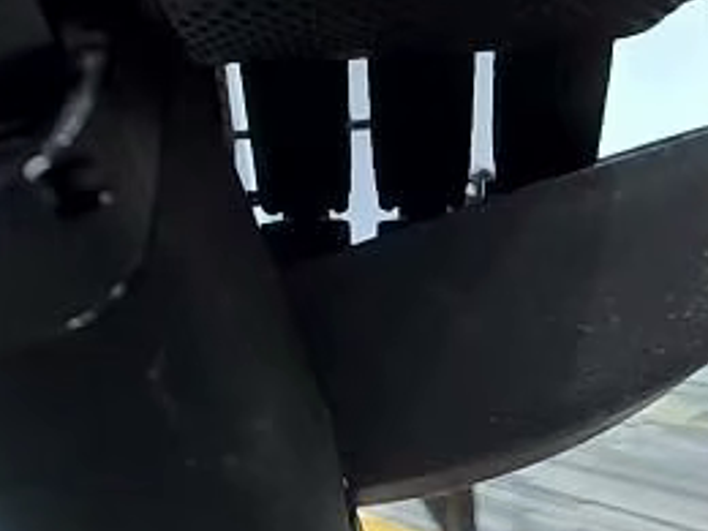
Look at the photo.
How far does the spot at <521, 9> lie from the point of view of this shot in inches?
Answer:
2.9
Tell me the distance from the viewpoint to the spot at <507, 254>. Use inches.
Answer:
3.1
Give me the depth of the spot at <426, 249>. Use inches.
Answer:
3.0
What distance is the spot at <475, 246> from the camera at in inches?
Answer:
3.1
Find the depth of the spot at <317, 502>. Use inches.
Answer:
2.7
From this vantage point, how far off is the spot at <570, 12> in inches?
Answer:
2.9
